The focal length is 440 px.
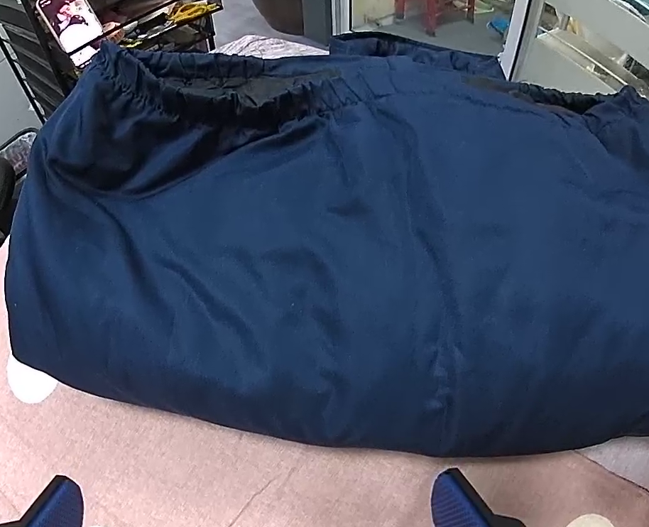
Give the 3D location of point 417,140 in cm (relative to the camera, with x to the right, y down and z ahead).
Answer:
(5.7, -7.6, 25.8)

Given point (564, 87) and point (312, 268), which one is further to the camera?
point (564, 87)

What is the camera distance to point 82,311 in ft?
0.772

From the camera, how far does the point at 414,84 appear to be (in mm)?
286

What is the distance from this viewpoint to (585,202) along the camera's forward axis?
0.772 ft

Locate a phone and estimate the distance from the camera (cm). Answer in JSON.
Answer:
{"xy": [70, 23], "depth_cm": 56.3}

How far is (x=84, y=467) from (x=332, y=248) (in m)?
0.256

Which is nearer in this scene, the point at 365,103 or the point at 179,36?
the point at 365,103

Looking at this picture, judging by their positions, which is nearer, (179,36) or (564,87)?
(179,36)

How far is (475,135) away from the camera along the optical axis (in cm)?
25.8

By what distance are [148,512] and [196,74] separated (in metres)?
0.353

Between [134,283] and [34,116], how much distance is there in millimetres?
1252

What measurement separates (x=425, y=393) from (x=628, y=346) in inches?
4.98

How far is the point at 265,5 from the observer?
208.7cm

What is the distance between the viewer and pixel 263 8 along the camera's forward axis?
212.4 centimetres

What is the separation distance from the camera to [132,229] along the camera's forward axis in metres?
0.272

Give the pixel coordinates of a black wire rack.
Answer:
(131, 27)

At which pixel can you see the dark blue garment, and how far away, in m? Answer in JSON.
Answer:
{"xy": [366, 254], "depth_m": 0.247}

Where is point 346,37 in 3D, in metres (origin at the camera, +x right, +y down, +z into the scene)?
(0.028, -0.221, 0.386)

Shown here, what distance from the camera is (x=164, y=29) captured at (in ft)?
2.286
